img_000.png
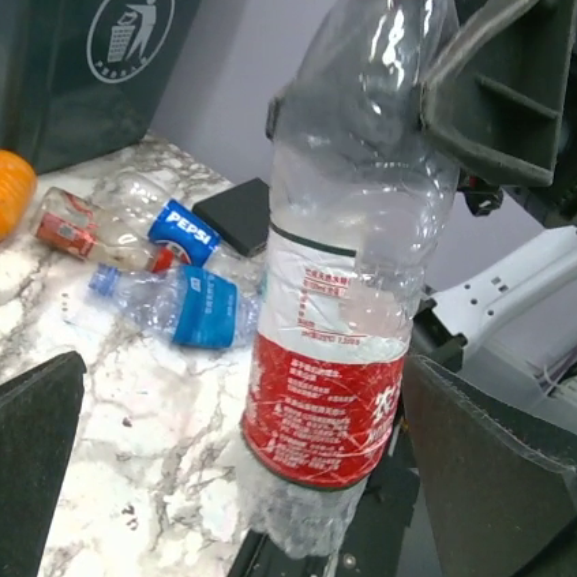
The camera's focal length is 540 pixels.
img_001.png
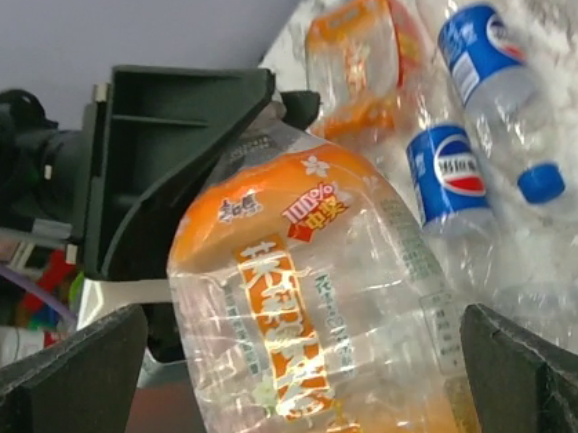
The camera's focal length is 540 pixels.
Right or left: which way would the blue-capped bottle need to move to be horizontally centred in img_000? Right
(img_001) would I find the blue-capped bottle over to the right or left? Right
